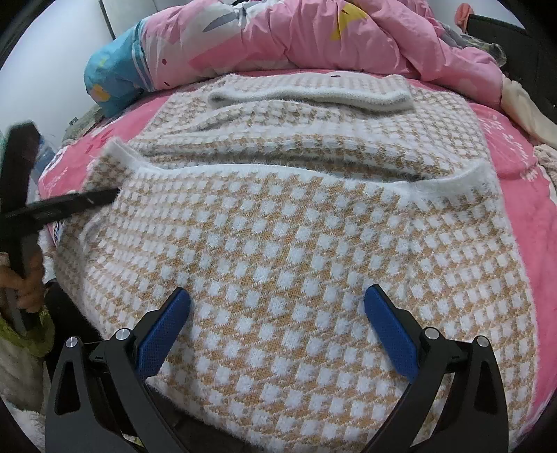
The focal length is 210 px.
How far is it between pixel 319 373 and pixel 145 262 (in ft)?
0.414

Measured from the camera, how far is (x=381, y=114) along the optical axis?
0.167 m

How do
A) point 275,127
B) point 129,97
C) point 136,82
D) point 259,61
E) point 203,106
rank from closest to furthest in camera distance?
point 275,127 → point 203,106 → point 259,61 → point 136,82 → point 129,97

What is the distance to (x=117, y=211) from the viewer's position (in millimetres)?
167

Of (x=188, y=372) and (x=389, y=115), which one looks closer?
(x=188, y=372)

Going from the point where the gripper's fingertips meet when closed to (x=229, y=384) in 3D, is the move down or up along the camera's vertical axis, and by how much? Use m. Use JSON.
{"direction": "down", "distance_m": 0.039}

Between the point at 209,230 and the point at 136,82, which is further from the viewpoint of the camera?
the point at 136,82

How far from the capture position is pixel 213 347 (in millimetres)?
96

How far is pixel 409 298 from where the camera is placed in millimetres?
94

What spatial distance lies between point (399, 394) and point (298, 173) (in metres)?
0.138

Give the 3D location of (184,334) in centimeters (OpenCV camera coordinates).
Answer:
(-5.0, 5.6, 10.1)

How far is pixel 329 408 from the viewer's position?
73 mm

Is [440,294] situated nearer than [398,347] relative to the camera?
No

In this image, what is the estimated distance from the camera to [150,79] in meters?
0.479

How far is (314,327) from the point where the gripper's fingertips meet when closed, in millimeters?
39

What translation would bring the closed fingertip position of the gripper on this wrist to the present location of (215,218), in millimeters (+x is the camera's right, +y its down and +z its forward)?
(-39, -45, 0)

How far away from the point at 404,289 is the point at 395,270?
11mm

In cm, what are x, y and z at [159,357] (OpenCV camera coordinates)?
(-4.9, 5.2, 6.9)

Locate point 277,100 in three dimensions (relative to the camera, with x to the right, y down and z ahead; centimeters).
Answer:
(0.1, -12.6, 17.9)

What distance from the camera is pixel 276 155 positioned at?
0.144m

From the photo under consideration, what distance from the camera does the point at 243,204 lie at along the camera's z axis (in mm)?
129

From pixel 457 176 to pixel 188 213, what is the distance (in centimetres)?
18.5

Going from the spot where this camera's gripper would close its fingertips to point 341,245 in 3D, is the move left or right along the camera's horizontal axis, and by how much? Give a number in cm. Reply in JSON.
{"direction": "right", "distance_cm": 3.4}

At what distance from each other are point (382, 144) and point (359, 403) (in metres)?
0.151

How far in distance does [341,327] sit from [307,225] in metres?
0.057

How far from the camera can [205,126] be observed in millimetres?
194

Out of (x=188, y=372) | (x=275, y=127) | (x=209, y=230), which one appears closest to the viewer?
(x=188, y=372)
